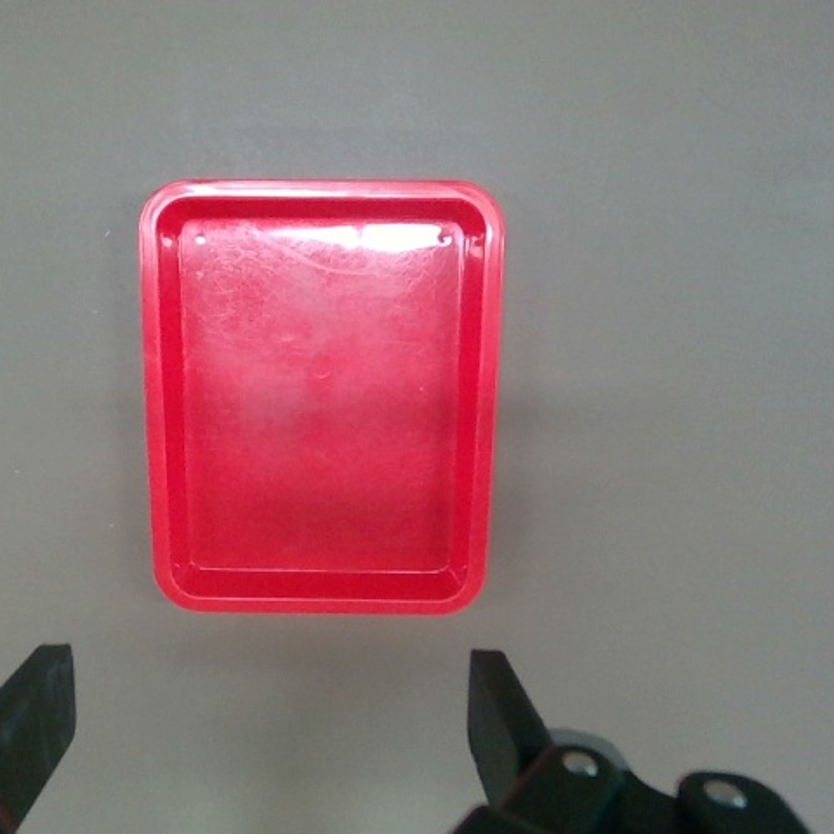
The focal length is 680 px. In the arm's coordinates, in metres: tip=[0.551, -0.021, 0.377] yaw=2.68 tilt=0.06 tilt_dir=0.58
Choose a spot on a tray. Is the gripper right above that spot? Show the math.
Tray: pixel (324, 313)
Where the gripper would land: (317, 417)
Error right in the picture ~ 0.005 m
Error up in the picture ~ 0.082 m
Picture right, in the arm's axes = (cos(yaw), sin(yaw)) = (cos(2.68), sin(2.68)) = (-0.895, 0.445)
Picture up, in the arm's axes = (-sin(yaw), cos(yaw)) = (-0.445, -0.895)
Move = error right * picture right + error up * picture up = 0.005 * (-0.895, 0.445) + 0.082 * (-0.445, -0.895) = (-0.041, -0.071) m
New position = tip + move = (0.551, -0.021) + (-0.041, -0.071) = (0.510, -0.092) m
Distance to move = sqrt((-0.041)**2 + (-0.071)**2) = 0.082 m
Lined up (within 0.02 m)? 0.082 >= 0.02, so no
